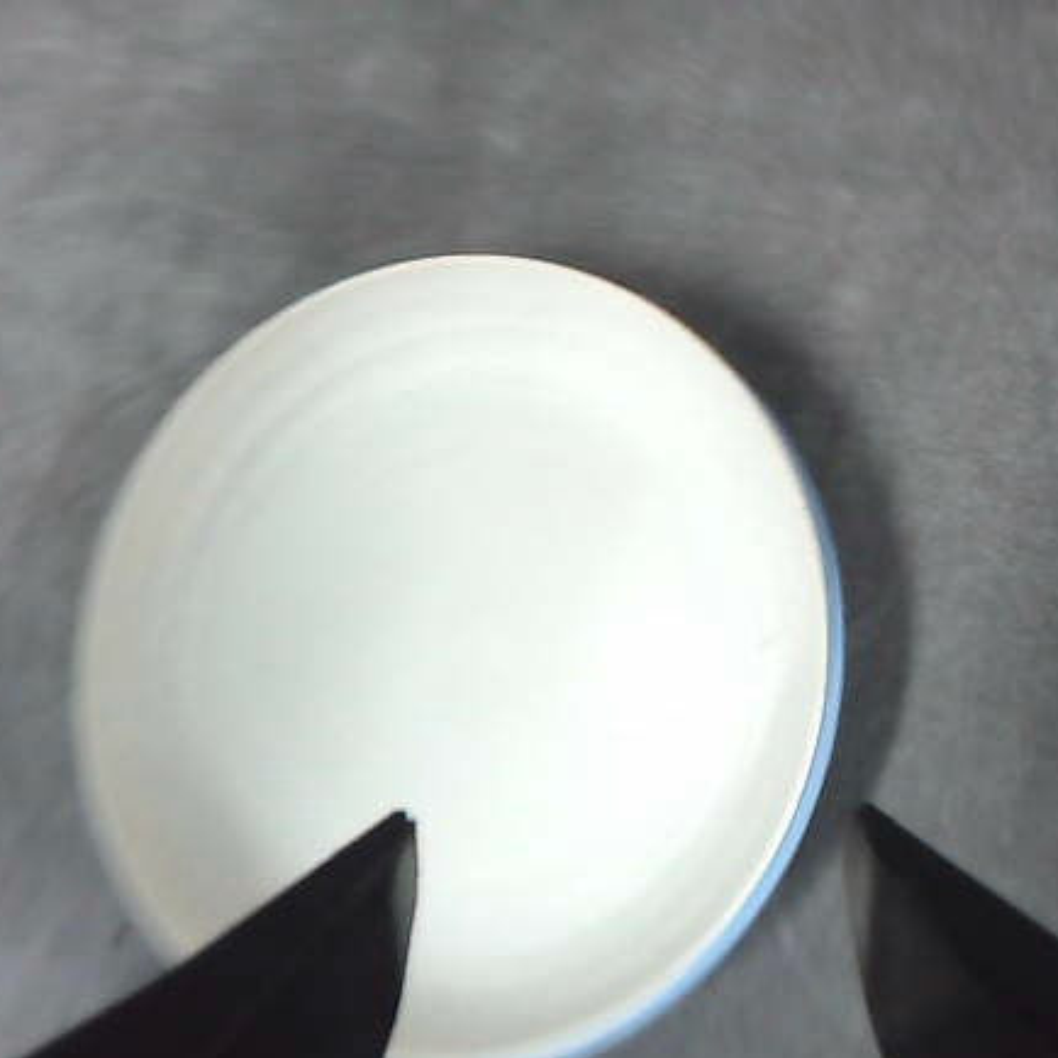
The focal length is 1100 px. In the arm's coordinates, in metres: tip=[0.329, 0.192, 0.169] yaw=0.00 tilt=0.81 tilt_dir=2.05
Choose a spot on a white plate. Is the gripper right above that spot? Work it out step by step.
White plate: at (469, 554)
Spot straight below the gripper: (909, 903)
Offset right in the picture ≈ -0.109 m
Offset up in the picture ≈ 0.093 m
Picture right, in the arm's axes = (cos(yaw), sin(yaw)) = (cos(0.00), sin(0.00)) = (1.000, 0.000)
Picture up, in the arm's axes = (-sin(yaw), cos(yaw)) = (0.000, 1.000)
Move = offset right × picture right + offset up × picture up = -0.109 × (1.000, 0.000) + 0.093 × (0.000, 1.000) = (-0.109, 0.093) m
New position = tip + move = (0.329, 0.192) + (-0.109, 0.093) = (0.220, 0.285) m
Length of the move = √((-0.109)² + 0.093²) = 0.143 m
Lined up (within 0.02 m)? 0.143 ≥ 0.02, so no
